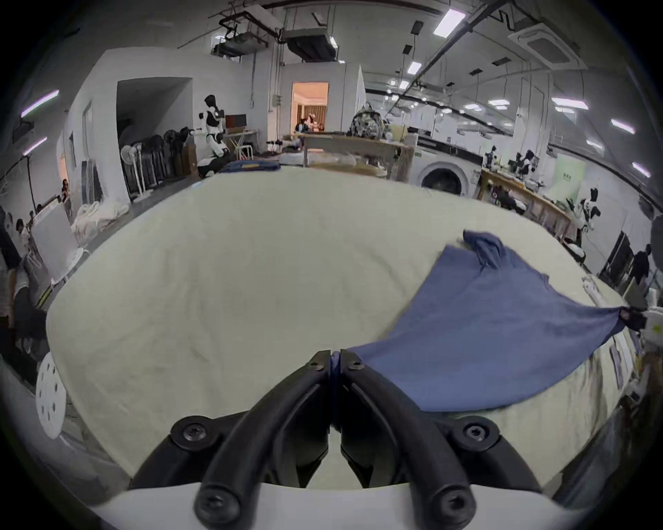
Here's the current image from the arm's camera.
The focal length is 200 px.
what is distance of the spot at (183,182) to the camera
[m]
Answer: 2.899 metres.
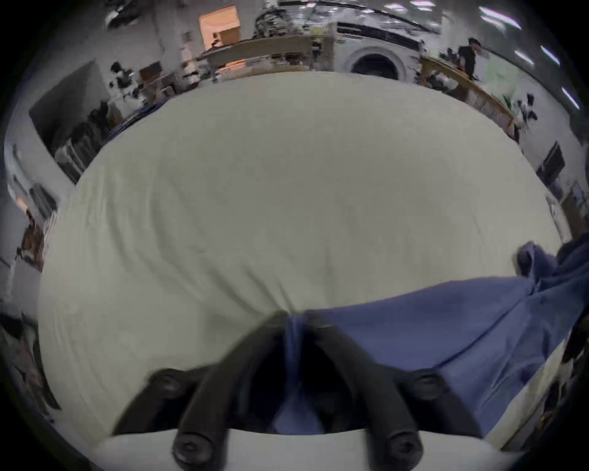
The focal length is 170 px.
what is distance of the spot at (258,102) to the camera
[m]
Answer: 0.270 metres.
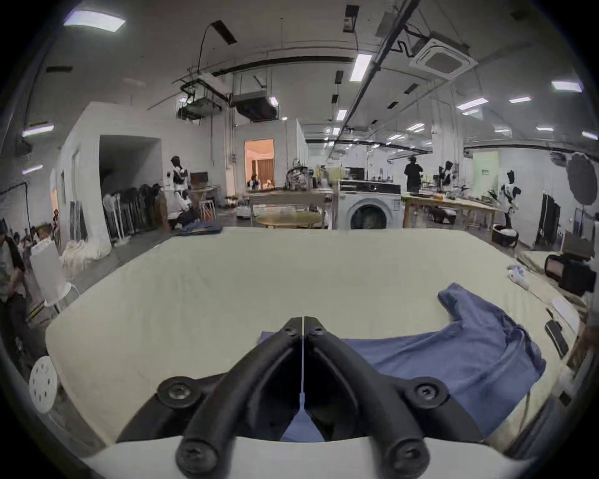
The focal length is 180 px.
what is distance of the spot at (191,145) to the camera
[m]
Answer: 4.450 metres.
